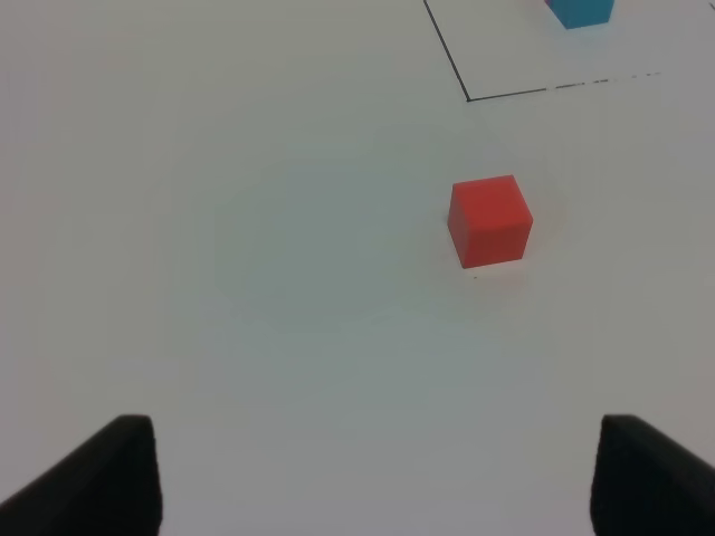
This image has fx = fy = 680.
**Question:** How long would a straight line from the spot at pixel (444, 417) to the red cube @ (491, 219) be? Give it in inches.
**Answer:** About 5 inches, straight-line.

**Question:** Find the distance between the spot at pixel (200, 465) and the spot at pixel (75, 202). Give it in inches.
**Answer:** 10 inches or so.

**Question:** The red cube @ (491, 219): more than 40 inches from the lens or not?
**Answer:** No.

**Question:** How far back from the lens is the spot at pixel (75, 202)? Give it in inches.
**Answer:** About 20 inches.

